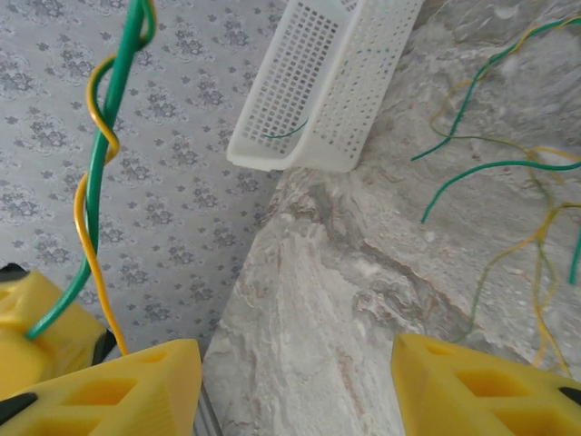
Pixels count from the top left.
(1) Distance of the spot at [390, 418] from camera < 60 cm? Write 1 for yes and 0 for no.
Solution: 1
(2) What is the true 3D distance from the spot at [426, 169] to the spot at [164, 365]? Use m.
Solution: About 0.340 m, straight-line.
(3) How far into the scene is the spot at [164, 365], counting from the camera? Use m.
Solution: That's 0.075 m.
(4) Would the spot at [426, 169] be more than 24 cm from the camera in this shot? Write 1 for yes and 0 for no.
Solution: 1
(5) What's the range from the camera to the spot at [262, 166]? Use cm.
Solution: I'd say 45.4 cm.
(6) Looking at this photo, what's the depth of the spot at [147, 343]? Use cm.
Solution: It's 66.3 cm away.
